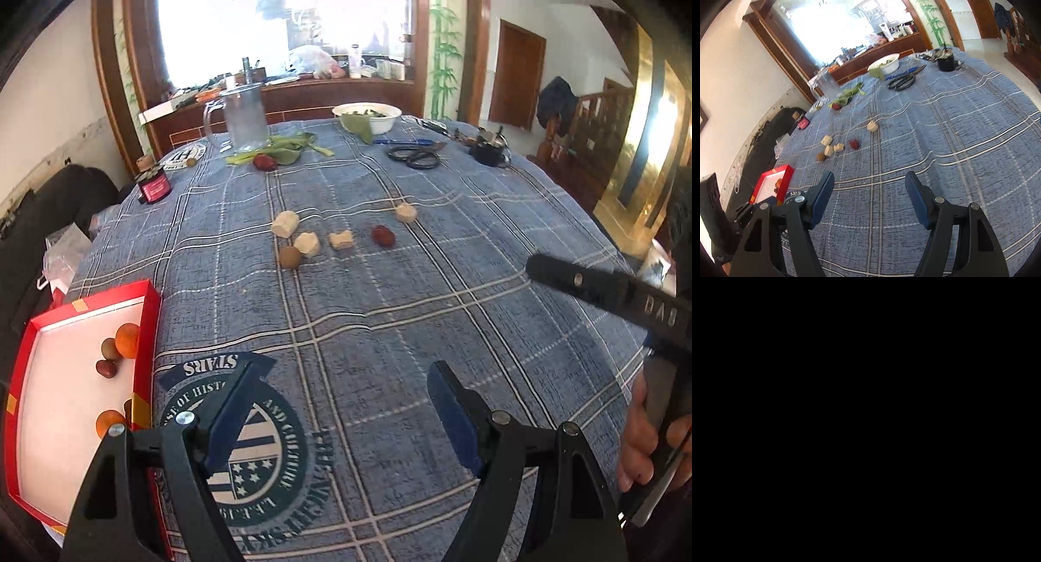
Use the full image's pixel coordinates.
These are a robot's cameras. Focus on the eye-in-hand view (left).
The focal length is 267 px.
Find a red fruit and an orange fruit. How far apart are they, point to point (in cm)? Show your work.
Red fruit: at (383, 235), depth ≈ 27.1 cm
Orange fruit: at (128, 340), depth ≈ 17.6 cm
Gap across the image ≈ 25.2 cm
Depth gap = 27.1 - 17.6 = 9.5 cm
Total distance = √(gap across the image² + depth gap²) = √(25.2² + 9.5²) = 26.9 cm
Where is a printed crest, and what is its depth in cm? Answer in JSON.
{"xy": [259, 453], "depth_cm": 15.2}
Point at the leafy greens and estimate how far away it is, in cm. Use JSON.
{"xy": [282, 149], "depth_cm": 41.4}
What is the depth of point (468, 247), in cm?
27.4
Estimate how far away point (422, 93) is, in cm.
78.1
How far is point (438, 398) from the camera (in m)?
0.096
